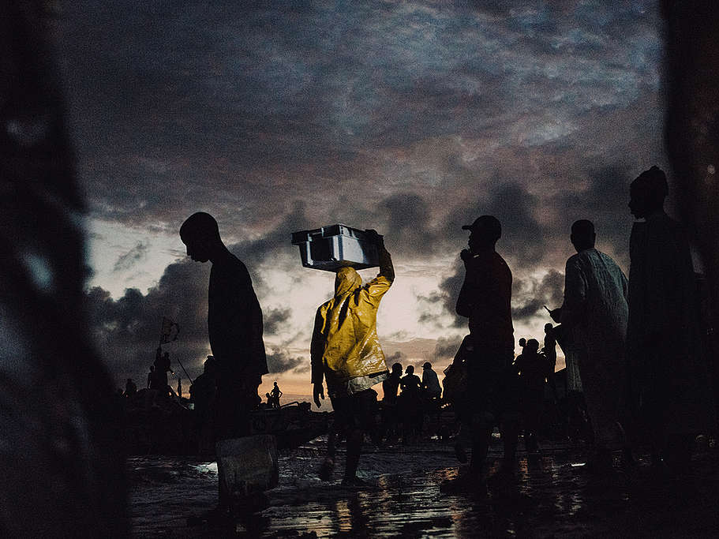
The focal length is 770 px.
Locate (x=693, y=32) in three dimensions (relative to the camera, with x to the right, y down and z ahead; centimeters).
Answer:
(31, -22, 71)

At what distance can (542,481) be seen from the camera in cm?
638

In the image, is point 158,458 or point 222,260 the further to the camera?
point 158,458

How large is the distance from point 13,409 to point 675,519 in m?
3.71

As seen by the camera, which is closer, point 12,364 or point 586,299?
point 12,364

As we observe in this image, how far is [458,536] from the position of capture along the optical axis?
3452 mm

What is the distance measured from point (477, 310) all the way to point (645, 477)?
191 centimetres

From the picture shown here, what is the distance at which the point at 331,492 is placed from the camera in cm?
622

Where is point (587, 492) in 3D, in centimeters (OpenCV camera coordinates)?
(155, 152, 520)

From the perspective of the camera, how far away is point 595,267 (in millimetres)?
5519

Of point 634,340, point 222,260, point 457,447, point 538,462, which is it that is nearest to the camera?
point 634,340

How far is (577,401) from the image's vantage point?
1079 centimetres

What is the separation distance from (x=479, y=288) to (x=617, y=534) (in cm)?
263

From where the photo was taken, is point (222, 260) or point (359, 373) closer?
point (222, 260)

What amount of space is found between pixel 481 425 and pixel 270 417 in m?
12.6

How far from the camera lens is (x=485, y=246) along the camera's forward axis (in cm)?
577

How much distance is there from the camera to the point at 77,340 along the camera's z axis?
476mm

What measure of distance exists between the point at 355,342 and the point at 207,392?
5.49ft

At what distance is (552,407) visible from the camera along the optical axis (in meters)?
14.2

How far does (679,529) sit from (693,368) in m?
1.07

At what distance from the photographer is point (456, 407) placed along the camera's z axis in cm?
702

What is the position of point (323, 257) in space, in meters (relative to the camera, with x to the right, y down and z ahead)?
(-0.33, -0.11, 6.94)

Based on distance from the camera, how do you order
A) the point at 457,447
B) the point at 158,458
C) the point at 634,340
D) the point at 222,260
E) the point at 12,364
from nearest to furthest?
the point at 12,364, the point at 634,340, the point at 222,260, the point at 457,447, the point at 158,458
